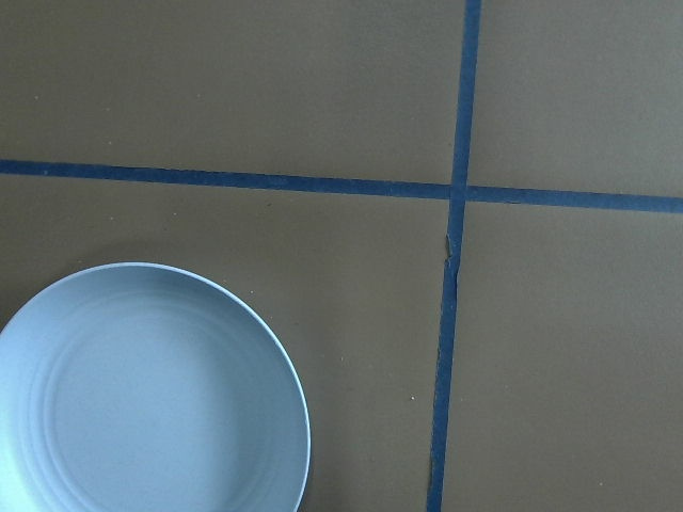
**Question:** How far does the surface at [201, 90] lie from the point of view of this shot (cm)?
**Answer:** 33.6 cm

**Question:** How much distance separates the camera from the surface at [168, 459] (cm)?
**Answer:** 34.4 cm

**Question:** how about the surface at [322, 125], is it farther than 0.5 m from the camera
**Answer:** no

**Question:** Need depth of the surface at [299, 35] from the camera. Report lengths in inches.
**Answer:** 13.0 in

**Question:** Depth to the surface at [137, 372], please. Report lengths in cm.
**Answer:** 34.2 cm

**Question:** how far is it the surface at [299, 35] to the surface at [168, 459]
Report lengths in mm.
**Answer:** 304 mm

